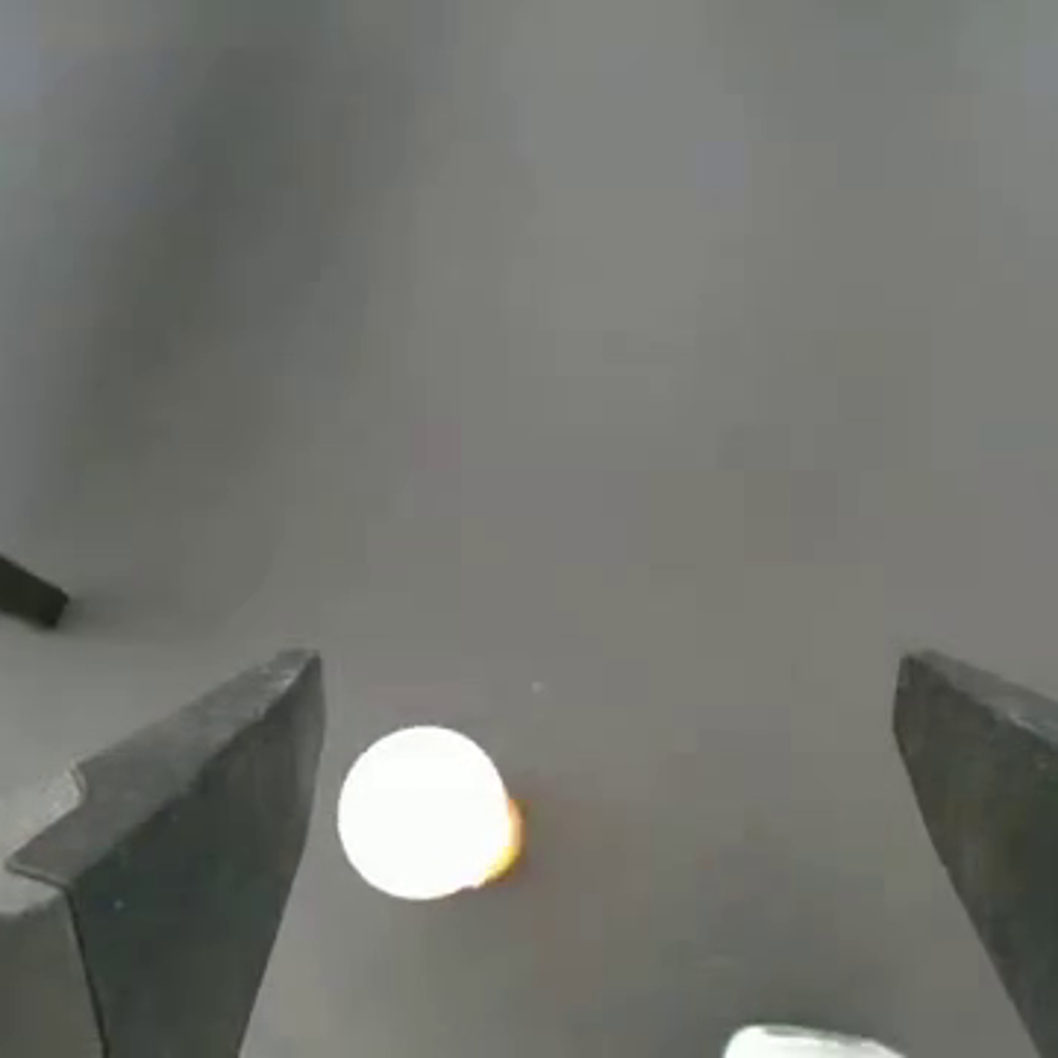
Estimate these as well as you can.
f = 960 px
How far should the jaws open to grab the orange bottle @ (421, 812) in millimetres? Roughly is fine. Approximately 28 millimetres.
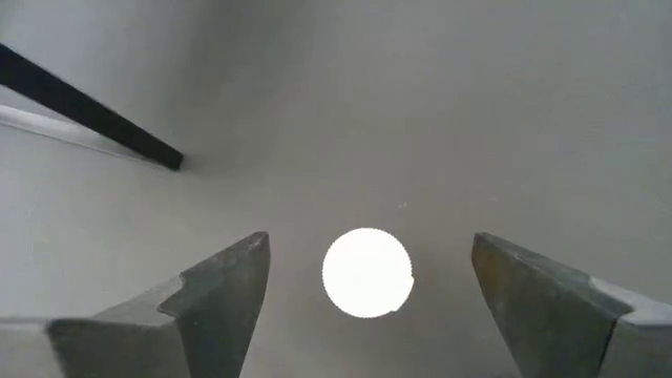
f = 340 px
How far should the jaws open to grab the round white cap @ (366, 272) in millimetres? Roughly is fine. Approximately 28 millimetres.
